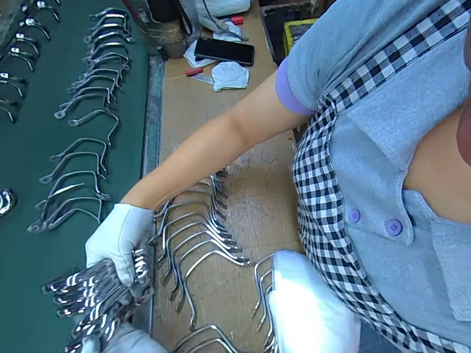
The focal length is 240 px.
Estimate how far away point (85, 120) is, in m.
0.58
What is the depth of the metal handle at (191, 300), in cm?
41.4
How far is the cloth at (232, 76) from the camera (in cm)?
63.5
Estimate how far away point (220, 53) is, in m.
0.67
